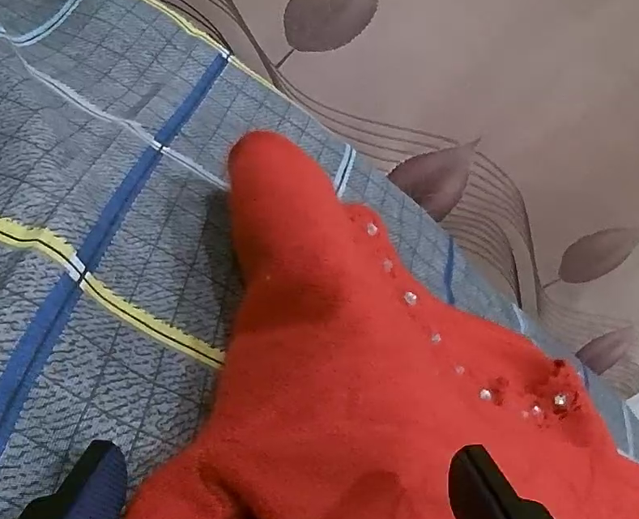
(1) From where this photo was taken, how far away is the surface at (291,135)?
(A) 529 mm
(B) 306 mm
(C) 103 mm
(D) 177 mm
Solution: (B) 306 mm
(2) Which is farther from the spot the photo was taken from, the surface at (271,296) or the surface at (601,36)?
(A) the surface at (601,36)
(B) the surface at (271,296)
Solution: (A) the surface at (601,36)
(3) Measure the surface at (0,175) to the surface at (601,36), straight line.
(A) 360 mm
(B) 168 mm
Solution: (A) 360 mm
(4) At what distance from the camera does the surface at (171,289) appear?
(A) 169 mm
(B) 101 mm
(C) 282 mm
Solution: (A) 169 mm
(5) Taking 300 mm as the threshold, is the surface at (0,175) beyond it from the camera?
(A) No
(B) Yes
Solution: (A) No
